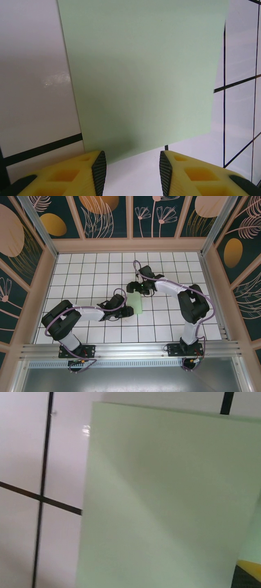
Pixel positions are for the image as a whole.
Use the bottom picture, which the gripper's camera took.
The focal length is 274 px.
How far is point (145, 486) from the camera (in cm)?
14.5
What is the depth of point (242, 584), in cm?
7.8
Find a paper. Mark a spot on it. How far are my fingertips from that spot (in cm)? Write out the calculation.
Where the fingertips would meet: pixel (100, 576), depth ≈ 9.3 cm
Paper: pixel (171, 528), depth ≈ 14.1 cm
Ahead = object depth − fingertip depth = 14.1 − 9.3 = 4.8 cm
Right of the fingertips ≈ 3.7 cm
Down from the fingertips ≈ -0.7 cm
Total distance = √(ahead² + right² + down²) = √(4.8² + 3.7² + (-0.7)²) = 6.1 cm
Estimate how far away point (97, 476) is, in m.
0.16
